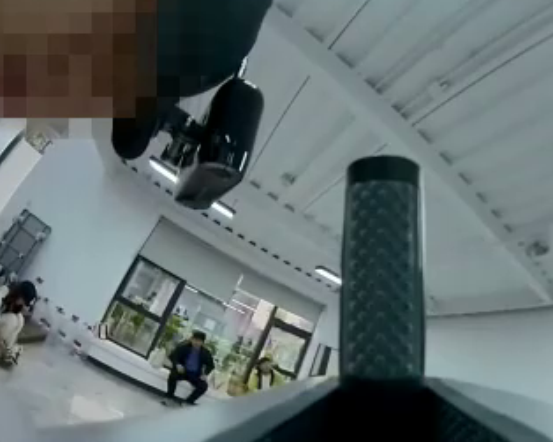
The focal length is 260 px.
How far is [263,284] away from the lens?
16.398 feet

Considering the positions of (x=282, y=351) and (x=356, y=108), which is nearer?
(x=356, y=108)

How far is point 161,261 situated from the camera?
465.6 cm

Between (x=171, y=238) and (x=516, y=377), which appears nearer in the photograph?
(x=516, y=377)

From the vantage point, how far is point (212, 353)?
4413 millimetres

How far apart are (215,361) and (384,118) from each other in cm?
447.8

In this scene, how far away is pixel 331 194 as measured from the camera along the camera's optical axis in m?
2.592

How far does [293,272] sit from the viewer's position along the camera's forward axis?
505.6 centimetres

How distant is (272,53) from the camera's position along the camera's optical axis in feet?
5.608

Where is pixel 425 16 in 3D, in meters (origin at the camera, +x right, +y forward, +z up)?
(0.634, 1.024, 1.064)

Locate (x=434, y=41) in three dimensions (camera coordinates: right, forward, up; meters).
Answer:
(0.723, 1.085, 0.978)

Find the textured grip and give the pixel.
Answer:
(381, 265)

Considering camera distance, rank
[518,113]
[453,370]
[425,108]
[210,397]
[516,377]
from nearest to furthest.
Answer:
[518,113], [425,108], [516,377], [453,370], [210,397]

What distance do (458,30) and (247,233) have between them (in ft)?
13.138

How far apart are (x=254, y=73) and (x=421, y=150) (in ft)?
4.302

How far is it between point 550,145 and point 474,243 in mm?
1306

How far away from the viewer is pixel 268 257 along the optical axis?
16.388ft

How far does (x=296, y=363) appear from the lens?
4.670 meters
